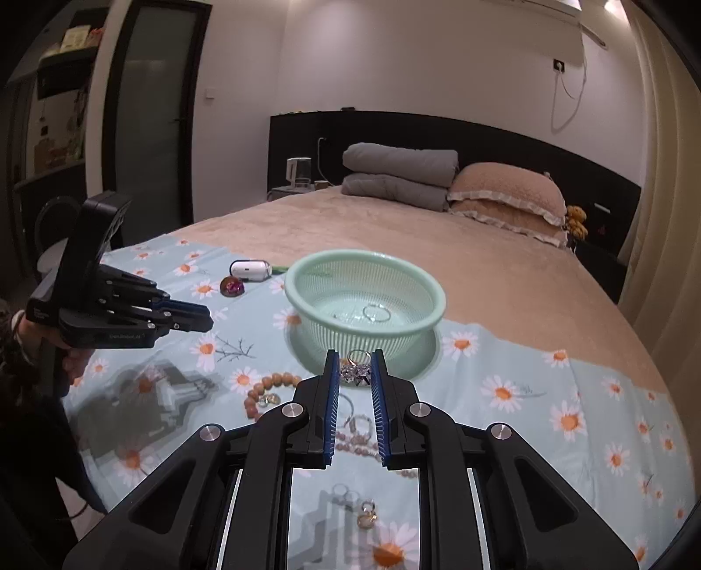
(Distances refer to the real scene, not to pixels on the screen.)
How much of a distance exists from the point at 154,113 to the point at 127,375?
1868 mm

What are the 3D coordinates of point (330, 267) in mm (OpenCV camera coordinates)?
(-30, -38, 425)

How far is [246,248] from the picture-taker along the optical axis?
624mm

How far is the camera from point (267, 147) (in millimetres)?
2186

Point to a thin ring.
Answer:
(376, 312)

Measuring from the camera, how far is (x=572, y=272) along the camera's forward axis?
74.7cm

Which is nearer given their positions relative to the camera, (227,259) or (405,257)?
(227,259)

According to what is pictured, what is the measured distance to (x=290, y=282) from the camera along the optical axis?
12.80 inches

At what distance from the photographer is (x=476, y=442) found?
0.07m

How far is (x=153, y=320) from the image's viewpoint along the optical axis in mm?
176

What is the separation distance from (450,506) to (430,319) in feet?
0.84

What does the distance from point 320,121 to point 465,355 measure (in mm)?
2143

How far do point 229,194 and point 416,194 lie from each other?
155.1 cm

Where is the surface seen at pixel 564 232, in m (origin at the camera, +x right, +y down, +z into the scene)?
(1.108, -0.303, 1.036)

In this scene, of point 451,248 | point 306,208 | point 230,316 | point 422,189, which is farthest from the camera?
point 422,189

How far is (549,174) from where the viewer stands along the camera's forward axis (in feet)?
4.07

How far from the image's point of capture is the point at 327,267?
42.0cm

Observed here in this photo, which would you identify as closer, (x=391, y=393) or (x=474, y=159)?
(x=391, y=393)

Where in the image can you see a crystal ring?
(356, 372)
